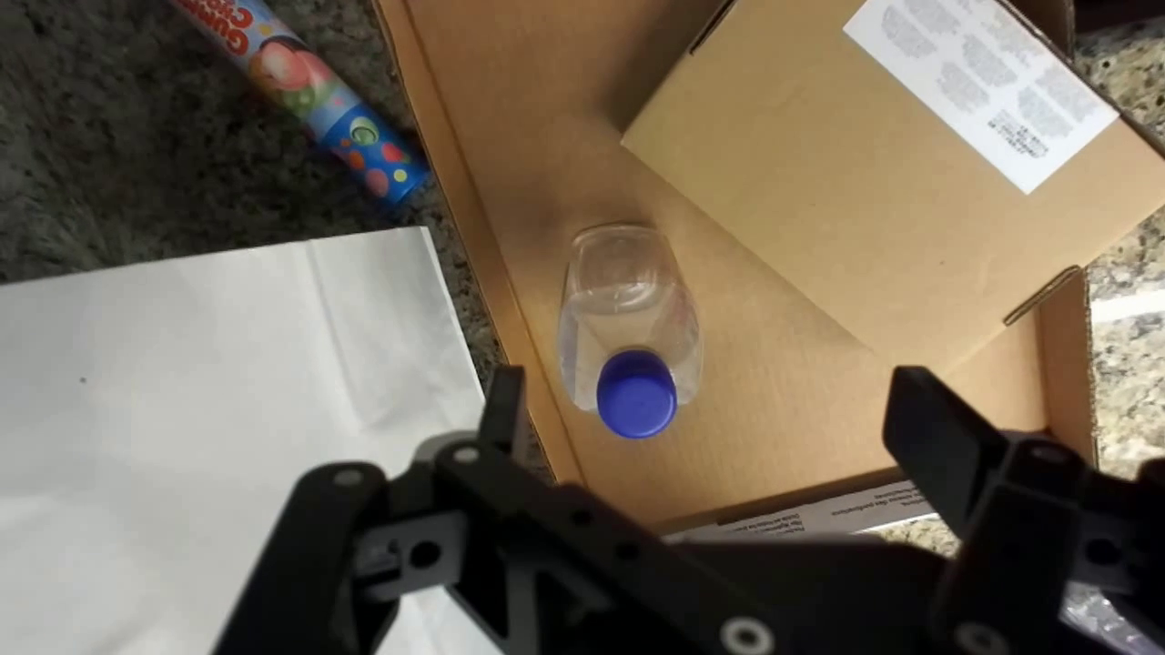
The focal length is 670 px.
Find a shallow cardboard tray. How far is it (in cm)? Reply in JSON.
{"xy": [746, 437], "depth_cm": 45.8}
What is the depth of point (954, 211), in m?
0.35
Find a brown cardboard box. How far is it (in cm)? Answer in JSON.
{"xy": [865, 201], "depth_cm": 35.4}
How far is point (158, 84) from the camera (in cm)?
38.5
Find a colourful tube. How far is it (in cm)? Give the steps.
Position in the image: (336, 117)
Edges: (284, 105), (325, 63)
Size in pixels = √((325 - 284)² + (105 - 63)²) = 59 px
Actual size ≈ 3.2 cm
Distance from the camera = focal length × actual size / size in pixels = 670 × 3.2 / 59 = 36.3 cm
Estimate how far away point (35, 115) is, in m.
0.30
